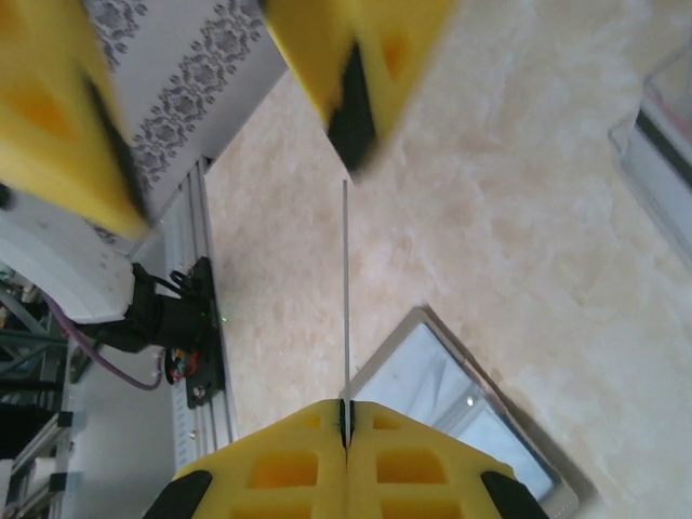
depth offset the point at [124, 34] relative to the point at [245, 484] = 0.485 m.
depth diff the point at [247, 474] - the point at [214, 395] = -0.427 m.
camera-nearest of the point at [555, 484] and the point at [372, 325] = The point at [555, 484].
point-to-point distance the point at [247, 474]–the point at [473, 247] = 0.273 m.
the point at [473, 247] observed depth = 0.311 m.
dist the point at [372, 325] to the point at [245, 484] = 0.299 m.
